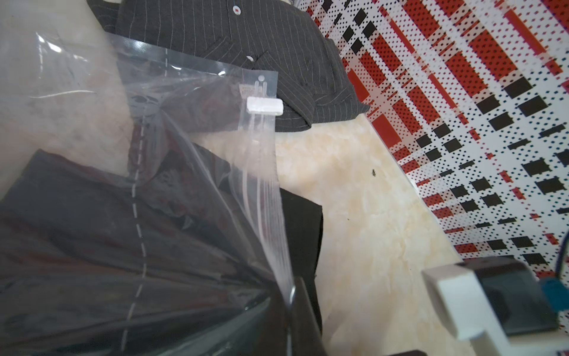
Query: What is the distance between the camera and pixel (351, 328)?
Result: roughly 0.207 m
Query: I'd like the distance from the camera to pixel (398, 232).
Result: roughly 0.294 m
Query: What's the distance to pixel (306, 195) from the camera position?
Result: roughly 0.242 m
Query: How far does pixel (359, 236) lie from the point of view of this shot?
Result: roughly 0.258 m
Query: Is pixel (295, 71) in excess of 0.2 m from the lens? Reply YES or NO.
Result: YES
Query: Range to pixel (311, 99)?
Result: roughly 0.286 m
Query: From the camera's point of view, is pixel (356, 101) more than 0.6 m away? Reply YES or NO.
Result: NO
